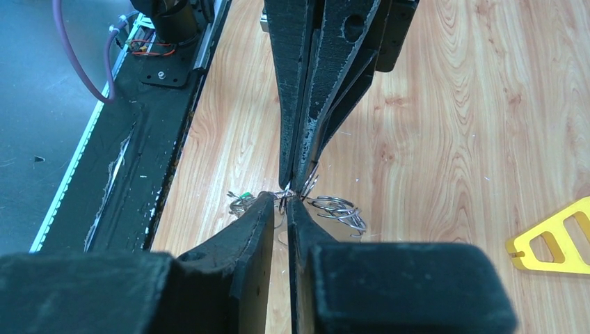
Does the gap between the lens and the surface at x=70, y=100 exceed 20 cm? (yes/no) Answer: Yes
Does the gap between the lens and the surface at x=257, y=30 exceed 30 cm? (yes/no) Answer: Yes
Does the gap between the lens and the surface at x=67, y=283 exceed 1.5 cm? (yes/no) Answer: Yes
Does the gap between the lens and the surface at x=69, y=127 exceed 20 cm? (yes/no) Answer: Yes
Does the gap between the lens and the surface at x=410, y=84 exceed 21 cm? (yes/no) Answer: Yes
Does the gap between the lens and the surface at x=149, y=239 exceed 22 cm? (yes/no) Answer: Yes
